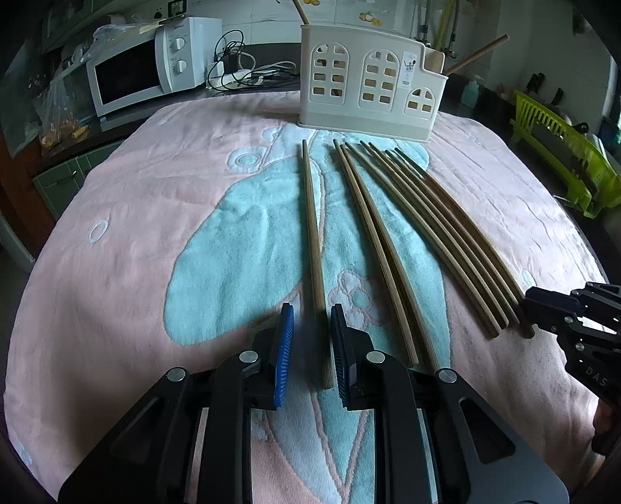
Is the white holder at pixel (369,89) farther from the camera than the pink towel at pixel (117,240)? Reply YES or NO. YES
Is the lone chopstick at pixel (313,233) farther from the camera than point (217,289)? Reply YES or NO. YES
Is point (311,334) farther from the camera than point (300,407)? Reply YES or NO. YES
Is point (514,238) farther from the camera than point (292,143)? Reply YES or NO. NO
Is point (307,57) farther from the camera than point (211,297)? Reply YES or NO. YES
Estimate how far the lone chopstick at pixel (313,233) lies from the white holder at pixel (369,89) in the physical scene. around 21.3 centimetres
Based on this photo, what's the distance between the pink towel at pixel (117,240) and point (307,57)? around 28.2 centimetres
